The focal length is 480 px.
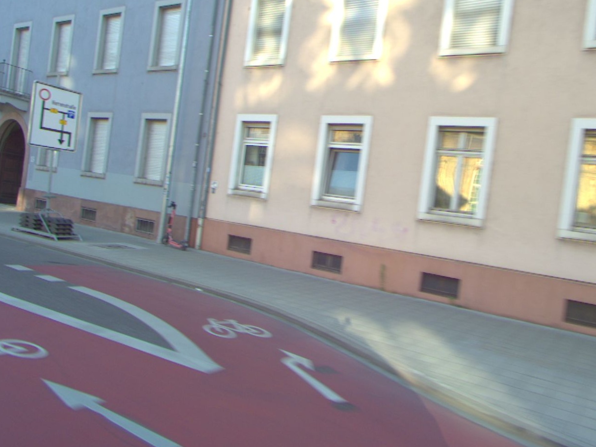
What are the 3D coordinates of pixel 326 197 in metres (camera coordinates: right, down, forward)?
(0.72, -0.62, 11.84)

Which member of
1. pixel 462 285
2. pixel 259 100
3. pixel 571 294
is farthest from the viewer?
pixel 259 100

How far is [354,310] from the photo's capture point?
8.07 metres

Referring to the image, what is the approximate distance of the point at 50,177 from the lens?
18.8 meters

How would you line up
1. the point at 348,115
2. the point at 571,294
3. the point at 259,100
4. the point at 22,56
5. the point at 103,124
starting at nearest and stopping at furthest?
the point at 571,294 → the point at 348,115 → the point at 259,100 → the point at 103,124 → the point at 22,56

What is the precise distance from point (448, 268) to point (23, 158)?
1981 centimetres

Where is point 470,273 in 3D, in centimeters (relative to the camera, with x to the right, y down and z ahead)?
(346, 96, 947)

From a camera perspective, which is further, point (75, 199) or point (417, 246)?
point (75, 199)

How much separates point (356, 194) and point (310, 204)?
133cm

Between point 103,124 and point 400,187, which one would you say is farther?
point 103,124

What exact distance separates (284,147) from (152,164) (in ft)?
17.2

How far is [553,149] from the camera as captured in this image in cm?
871

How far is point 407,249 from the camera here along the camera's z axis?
10376 millimetres

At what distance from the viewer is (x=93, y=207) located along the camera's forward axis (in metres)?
16.9

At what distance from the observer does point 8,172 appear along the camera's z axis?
21785mm

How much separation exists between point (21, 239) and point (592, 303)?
42.6 feet

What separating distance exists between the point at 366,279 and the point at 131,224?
8390mm

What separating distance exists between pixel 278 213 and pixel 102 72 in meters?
8.89

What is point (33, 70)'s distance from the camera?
19.6 meters

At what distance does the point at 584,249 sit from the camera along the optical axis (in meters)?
8.35

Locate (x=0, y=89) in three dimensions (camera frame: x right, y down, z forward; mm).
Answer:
(-10912, -4758, 18814)

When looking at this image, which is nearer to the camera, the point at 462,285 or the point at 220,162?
the point at 462,285

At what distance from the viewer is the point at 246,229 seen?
13.0 meters
